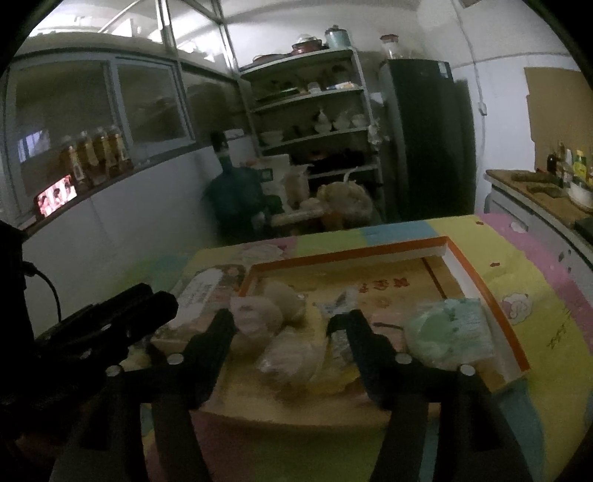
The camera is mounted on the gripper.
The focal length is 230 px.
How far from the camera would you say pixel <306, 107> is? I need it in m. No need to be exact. approximately 1.75 m
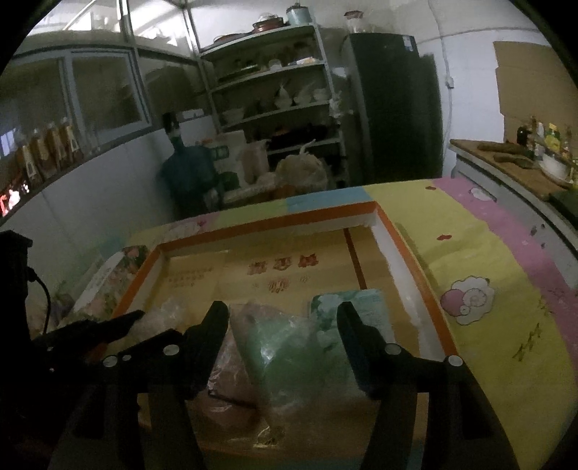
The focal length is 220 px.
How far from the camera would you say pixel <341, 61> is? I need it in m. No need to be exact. approximately 1.43 m
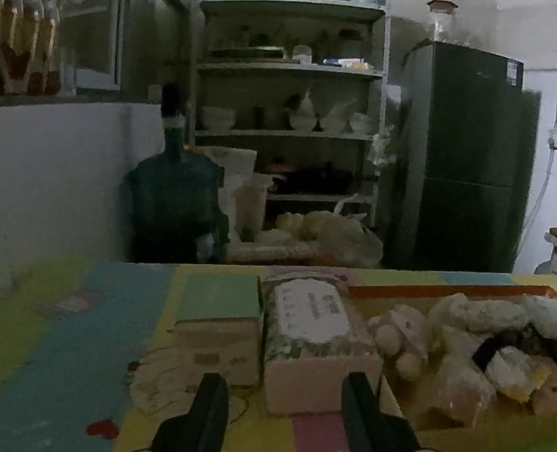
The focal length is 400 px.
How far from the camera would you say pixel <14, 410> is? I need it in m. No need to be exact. approximately 0.25 m
